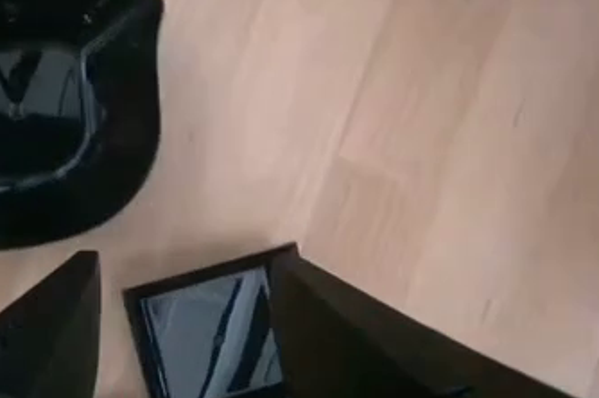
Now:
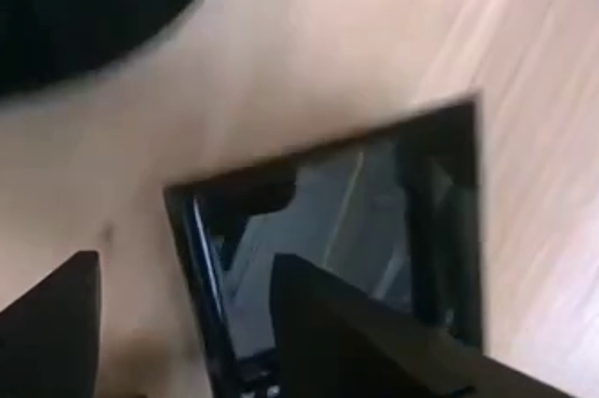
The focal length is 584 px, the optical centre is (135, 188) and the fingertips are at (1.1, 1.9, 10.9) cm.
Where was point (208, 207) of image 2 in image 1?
[151, 303]
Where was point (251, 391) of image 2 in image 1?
out of view
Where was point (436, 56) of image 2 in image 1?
[284, 217]
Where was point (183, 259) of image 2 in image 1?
[136, 338]
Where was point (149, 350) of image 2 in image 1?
[119, 397]
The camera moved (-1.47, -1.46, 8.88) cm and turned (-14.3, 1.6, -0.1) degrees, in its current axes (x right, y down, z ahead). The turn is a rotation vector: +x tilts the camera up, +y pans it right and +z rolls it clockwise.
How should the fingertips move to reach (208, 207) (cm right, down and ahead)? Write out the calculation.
Match in image 1: (151, 303)
Lens distortion: small
With the camera's turn undone = (151, 303) rotated by (14.3, -1.6, 0.1) degrees = (134, 156)
Shift in x = 134 - 208 = -74 px
Pixels from centre = 134 - 135 = -1 px
Depth = (focal length * move right - pixels from centre * move ahead) / shift = (584 * (-1.47) - (-1) * 8.88) / (-74) = (-858.48 - (-8.88)) / (-74) = -849.6 / (-74) = 11.5 cm
Right of the camera = (x - centre x) * depth / focal length = (208 - 135) * 11.5 / 584 = 1.4 cm
Down from the camera = (y - centre y) * depth / focal length = (207 - 188) * 11.5 / 584 = 0.4 cm
From the fingertips = (right, down, depth) - fingertips = (1.4, 0.4, 11.5) - (1.1, 1.9, 10.9) = (0.3, -1.5, 0.6) cm
Is that point where the fingertips would close? maybe
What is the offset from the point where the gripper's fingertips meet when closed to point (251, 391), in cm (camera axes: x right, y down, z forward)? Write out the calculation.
Match in image 1: out of view, so can't triangulate
Estimated depth: about 12.0 cm
Right of the camera = (x - centre x) * depth / focal length = (251 - 135) * 12.0 / 584 = 2.4 cm
Down from the camera = (y - centre y) * depth / focal length = (391 - 188) * 12.0 / 584 = 4.2 cm
From the fingertips = (right, down, depth) - fingertips = (2.4, 4.2, 12.0) - (1.1, 1.9, 10.9) = (1.3, 2.3, 1.1) cm
Is that point where the fingertips would close? no
